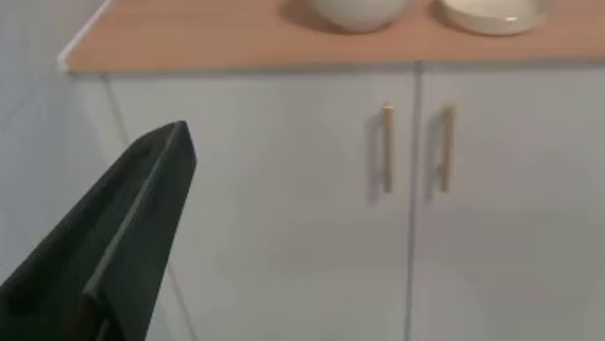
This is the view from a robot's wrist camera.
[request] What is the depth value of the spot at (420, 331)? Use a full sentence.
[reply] The distance from the camera to the spot at (420, 331) is 100.5 centimeters.
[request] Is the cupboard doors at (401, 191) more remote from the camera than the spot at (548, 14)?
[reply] Yes.
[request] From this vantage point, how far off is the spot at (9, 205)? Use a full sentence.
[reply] In this image, the depth of the spot at (9, 205) is roughly 60.9 centimeters.
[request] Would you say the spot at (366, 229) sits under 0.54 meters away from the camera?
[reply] No.
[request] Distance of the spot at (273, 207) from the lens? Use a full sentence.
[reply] Looking through the camera, the spot at (273, 207) is about 83.0 centimeters away.
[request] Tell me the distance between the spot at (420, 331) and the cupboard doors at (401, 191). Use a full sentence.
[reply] Measured in 3D, the distance from the spot at (420, 331) to the cupboard doors at (401, 191) is 33.9 centimeters.
